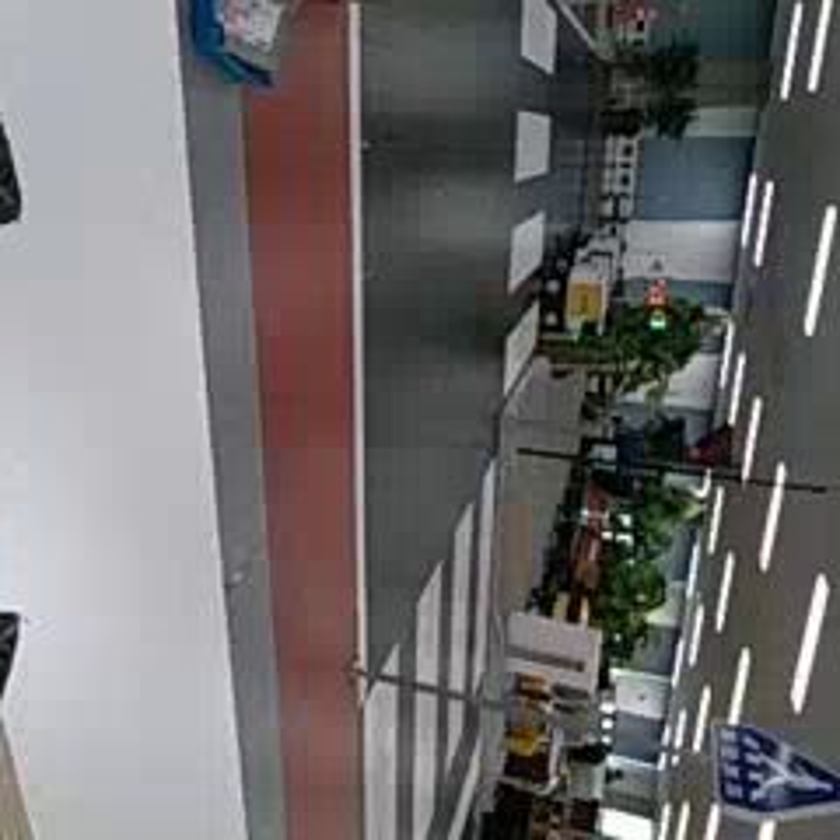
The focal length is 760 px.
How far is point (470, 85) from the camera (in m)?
4.61
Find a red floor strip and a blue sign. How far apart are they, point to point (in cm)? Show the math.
Red floor strip: at (299, 113), depth ≈ 247.2 cm
Blue sign: at (778, 789), depth ≈ 278.4 cm
Offset in the image plane ≈ 296.1 cm
Depth offset = 278.4 - 247.2 = 31.2 cm
Distance = √(offset in the image plane² + depth offset²) = √(296.1² + 31.2²) = 297.7 cm
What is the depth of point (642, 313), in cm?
895.0
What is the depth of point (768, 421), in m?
9.20
